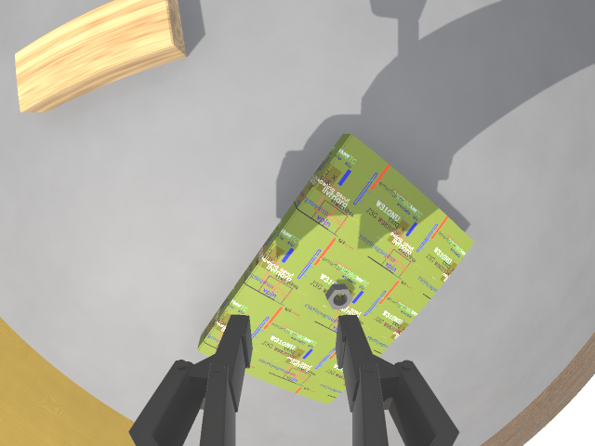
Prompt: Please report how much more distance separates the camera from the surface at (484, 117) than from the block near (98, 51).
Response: 72 millimeters

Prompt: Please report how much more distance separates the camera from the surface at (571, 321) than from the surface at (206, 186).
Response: 108 millimeters

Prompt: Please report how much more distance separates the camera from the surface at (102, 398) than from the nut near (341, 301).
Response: 40 millimeters

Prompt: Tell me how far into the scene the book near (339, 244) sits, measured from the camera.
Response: 202 millimeters

